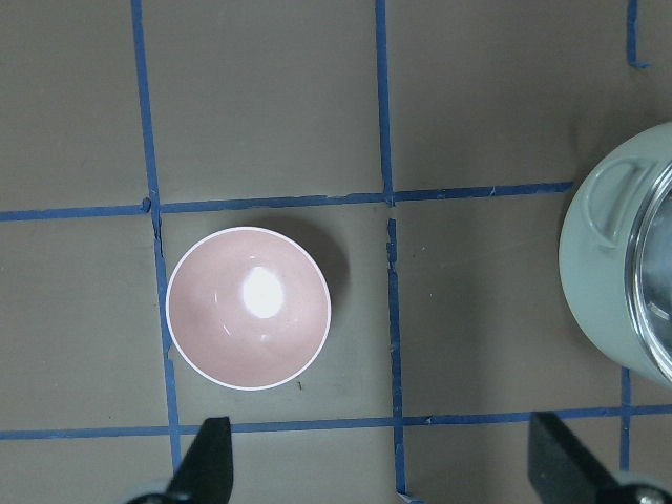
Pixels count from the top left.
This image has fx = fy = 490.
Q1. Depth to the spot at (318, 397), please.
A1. about 515 mm

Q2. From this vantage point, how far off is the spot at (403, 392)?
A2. about 512 mm

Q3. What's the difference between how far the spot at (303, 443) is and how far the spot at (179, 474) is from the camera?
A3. about 406 mm

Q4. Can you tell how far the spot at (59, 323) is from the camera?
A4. about 512 mm

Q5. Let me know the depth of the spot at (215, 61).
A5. about 482 mm

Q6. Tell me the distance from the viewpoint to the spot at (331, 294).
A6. about 503 mm

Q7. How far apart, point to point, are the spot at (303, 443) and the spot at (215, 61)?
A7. about 406 mm

